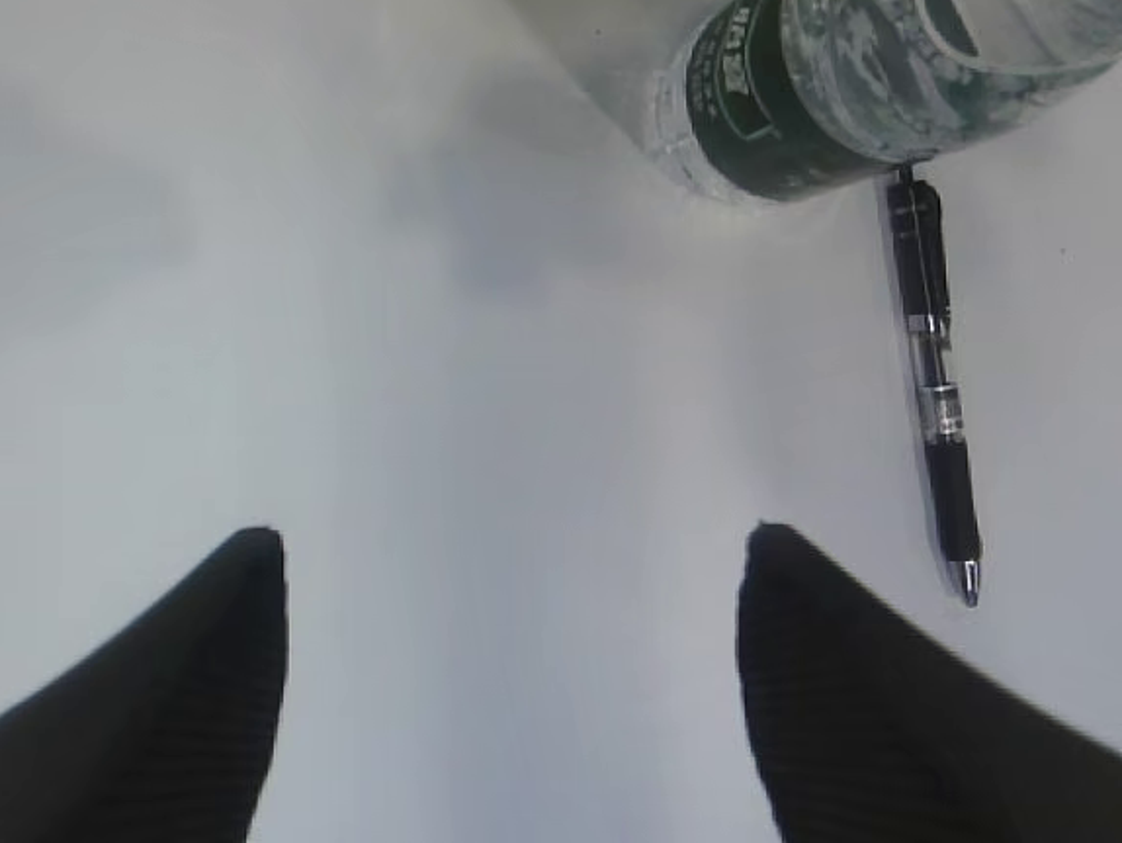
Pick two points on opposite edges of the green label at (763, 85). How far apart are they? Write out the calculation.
Real size ≈ 5.1 cm
Opposite edges: (728, 6), (811, 192)
Size in pixels = sqrt((811 - 728)^2 + (192 - 6)^2) = 204 px
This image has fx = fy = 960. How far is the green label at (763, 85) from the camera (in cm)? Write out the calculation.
Distance = focal length * real size / size in pixels = 960 * 5.1 / 204 = 24.0 cm
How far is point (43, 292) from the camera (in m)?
0.261
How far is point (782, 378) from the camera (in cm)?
30.6
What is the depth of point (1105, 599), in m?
0.329
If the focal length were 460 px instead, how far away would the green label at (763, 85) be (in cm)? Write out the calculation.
Distance = focal length * real size / size in pixels = 460 * 5.1 / 204 = 11.5 cm
